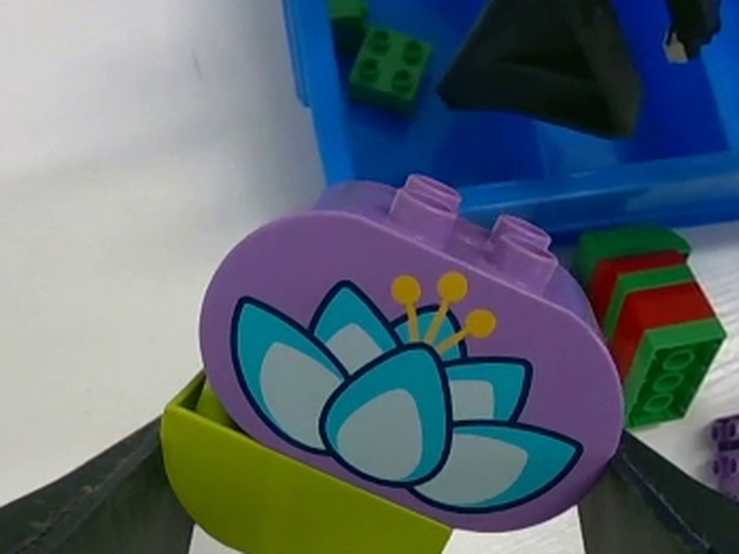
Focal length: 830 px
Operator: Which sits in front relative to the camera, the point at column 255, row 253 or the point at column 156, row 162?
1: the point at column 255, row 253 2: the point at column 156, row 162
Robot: 1
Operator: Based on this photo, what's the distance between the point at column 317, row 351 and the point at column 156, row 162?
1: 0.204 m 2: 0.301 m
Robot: 2
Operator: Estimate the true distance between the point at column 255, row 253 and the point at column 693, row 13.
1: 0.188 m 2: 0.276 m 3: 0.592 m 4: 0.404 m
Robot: 1
